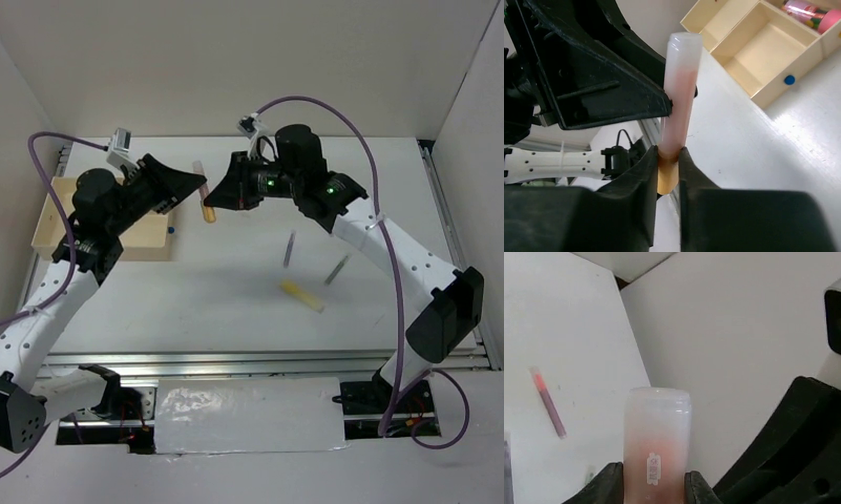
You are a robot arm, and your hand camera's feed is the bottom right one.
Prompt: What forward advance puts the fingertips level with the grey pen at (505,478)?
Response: Approximately 7in

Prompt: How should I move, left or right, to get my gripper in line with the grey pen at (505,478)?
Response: Left

